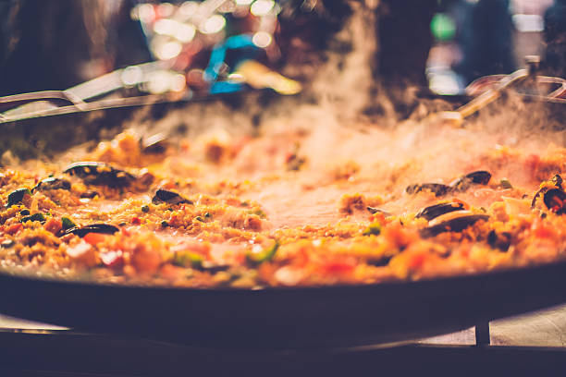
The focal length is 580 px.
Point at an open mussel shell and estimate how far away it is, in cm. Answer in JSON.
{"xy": [100, 174], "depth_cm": 61.0}
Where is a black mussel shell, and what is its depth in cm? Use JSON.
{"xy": [453, 224], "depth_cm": 43.2}
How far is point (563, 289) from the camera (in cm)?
39.5
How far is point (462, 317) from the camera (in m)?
0.383
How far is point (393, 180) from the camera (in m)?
0.640
